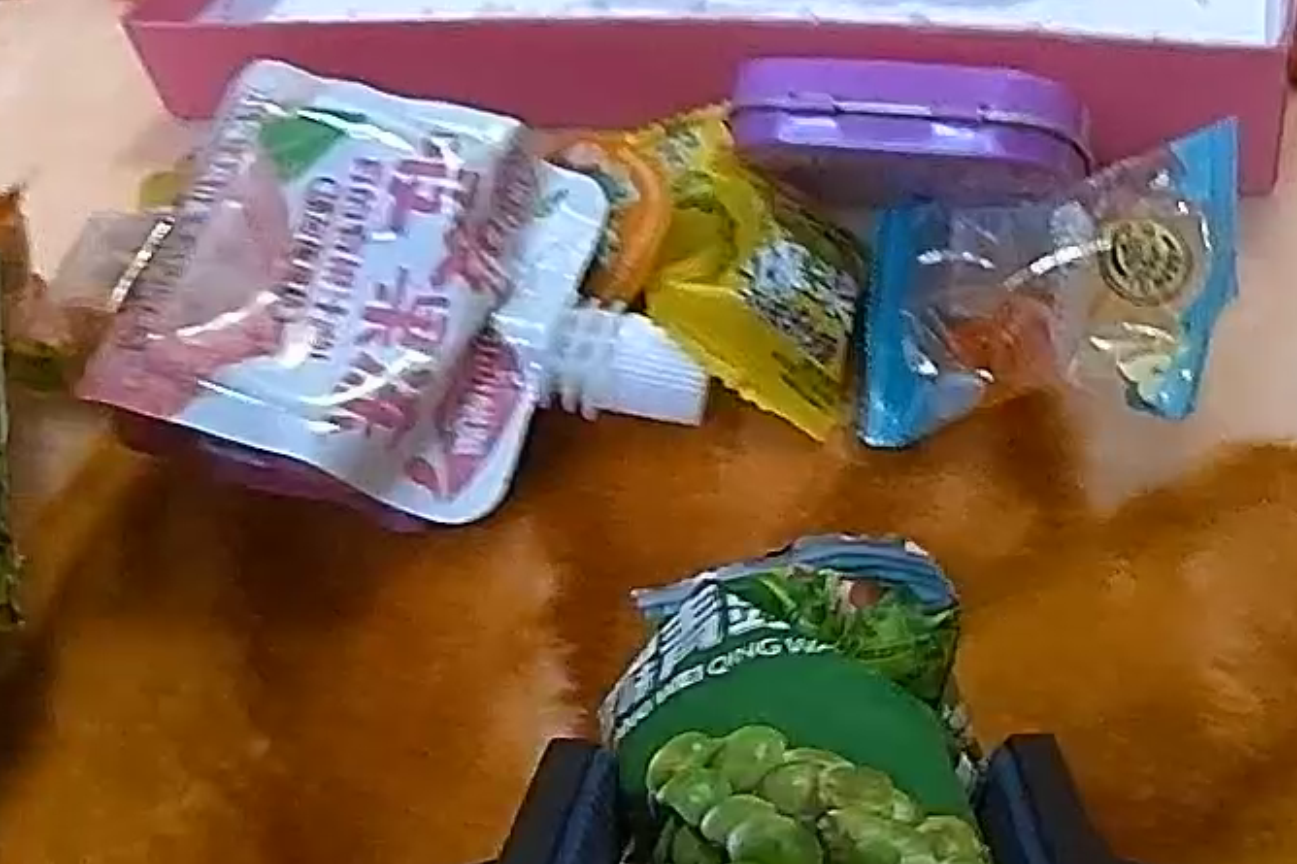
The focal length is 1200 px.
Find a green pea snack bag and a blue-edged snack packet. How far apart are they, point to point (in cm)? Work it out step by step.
Green pea snack bag: at (789, 731), depth ≈ 10.9 cm
Blue-edged snack packet: at (1101, 292), depth ≈ 17.0 cm
Offset across the image ≈ 6.7 cm
Depth offset = 17.0 - 10.9 = 6.1 cm
Distance = √(offset across the image² + depth offset²) = √(6.7² + 6.1²) = 9.1 cm
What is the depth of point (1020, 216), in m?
0.188
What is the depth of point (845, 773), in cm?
10.3
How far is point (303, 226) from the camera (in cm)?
18.0
